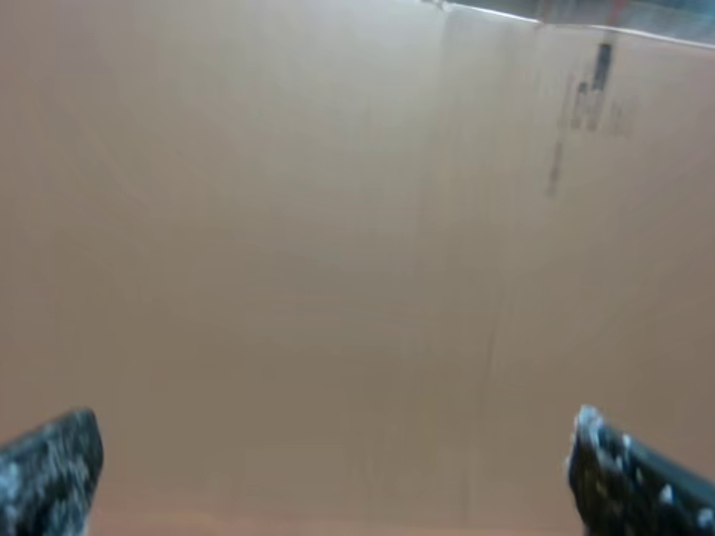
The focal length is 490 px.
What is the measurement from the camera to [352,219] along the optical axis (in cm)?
66.4

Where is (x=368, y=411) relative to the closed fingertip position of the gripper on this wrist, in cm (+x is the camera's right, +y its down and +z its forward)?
(1.9, 17.2, 59.8)

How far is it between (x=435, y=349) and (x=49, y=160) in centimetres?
57.2

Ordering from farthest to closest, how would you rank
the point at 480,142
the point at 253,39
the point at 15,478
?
the point at 480,142 > the point at 253,39 > the point at 15,478

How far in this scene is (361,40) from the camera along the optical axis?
0.641 m

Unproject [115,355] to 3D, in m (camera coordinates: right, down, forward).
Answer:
(-0.324, 0.116, 0.634)

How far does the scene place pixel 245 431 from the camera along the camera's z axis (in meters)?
0.669

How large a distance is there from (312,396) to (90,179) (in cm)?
41.2

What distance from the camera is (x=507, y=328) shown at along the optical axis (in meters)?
0.712

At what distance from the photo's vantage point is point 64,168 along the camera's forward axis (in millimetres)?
601

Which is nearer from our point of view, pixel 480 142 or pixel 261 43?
pixel 261 43

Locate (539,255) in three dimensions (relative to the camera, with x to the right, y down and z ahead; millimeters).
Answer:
(263, -18, 708)

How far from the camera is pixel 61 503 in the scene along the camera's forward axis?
0.265 ft

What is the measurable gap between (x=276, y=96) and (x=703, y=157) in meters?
0.632

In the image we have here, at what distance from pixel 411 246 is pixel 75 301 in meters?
0.456

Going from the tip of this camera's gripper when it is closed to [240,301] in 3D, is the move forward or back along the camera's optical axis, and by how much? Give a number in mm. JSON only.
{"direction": "forward", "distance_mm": 557}

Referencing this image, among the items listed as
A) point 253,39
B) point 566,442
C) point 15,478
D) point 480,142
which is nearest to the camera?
point 15,478

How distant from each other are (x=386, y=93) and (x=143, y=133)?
32.3cm

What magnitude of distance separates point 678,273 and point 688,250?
37mm

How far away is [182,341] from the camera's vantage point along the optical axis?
646 mm

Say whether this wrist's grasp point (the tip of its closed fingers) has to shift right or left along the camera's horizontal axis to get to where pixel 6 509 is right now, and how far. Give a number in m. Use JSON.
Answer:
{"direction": "left", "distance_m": 0.047}

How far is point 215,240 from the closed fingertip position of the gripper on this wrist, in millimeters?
580

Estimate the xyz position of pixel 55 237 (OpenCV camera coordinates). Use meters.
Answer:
(-0.389, -0.040, 0.608)

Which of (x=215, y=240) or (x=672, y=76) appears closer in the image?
(x=215, y=240)

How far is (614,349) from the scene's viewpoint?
2.428ft

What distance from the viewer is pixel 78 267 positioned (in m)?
0.616

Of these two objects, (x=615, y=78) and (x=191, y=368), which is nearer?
(x=191, y=368)
